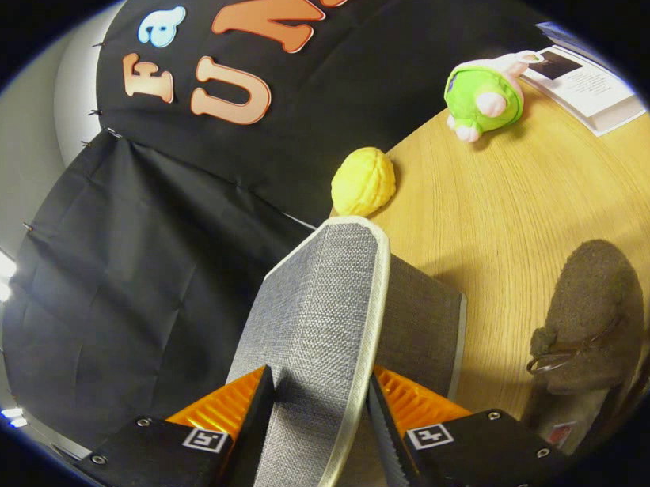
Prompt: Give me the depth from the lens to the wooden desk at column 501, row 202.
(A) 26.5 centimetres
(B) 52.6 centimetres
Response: A

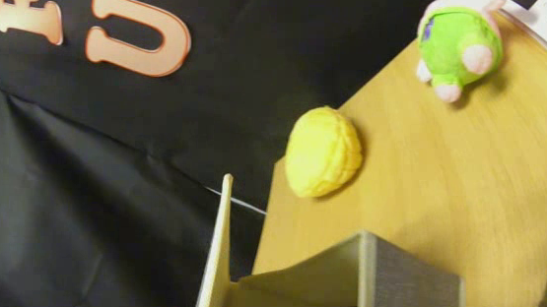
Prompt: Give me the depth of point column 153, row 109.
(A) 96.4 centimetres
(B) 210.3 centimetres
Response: A

